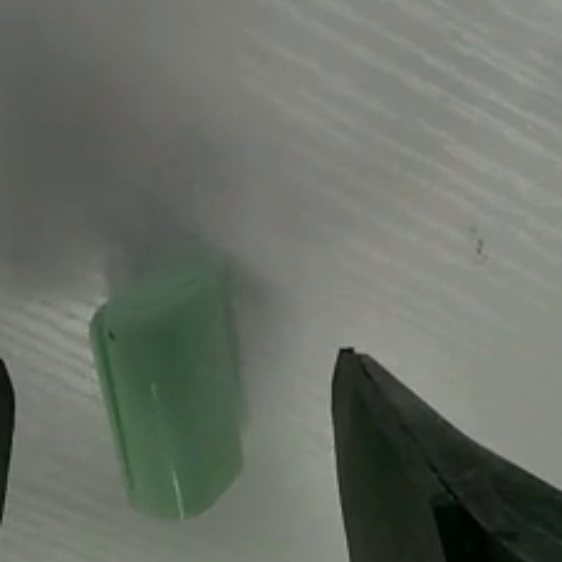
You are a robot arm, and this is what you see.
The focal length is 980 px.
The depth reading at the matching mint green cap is 6 inches.
